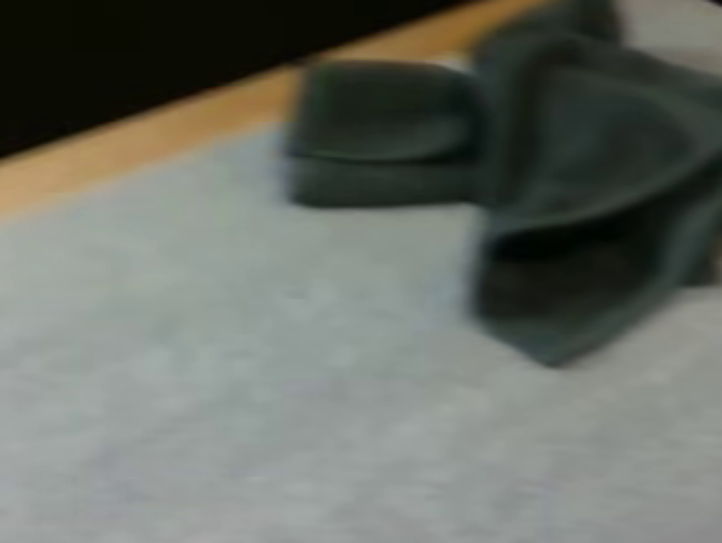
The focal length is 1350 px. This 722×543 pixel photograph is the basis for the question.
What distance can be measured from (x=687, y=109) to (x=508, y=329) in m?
0.171

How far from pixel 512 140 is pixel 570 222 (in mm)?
59

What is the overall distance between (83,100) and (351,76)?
27.2 centimetres

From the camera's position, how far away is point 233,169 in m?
0.637

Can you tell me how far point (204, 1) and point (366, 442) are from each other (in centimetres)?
46.1

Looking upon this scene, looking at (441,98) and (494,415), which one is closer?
(494,415)

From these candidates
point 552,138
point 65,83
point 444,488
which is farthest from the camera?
point 65,83

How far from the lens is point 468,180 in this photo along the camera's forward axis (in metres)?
0.611

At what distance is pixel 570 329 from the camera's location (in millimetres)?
535

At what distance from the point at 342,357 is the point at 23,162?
0.208 m

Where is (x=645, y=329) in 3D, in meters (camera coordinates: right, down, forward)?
(0.114, 0.023, 0.534)

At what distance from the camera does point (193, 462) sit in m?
0.488

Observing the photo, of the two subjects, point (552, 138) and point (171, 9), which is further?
point (171, 9)

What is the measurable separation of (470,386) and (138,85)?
0.432m

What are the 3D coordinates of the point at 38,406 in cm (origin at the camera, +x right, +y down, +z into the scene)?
(-12.0, 5.1, 51.6)

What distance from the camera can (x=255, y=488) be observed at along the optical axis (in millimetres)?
477

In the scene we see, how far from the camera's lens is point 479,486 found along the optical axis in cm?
47.2

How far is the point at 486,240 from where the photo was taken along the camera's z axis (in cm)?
56.4

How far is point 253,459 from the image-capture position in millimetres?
488

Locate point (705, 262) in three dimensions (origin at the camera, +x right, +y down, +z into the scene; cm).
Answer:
(14.6, -0.4, 56.6)

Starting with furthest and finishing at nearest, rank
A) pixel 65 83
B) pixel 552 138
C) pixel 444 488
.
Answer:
pixel 65 83 → pixel 552 138 → pixel 444 488

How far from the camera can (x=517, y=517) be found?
0.460 metres

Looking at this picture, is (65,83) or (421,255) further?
(65,83)
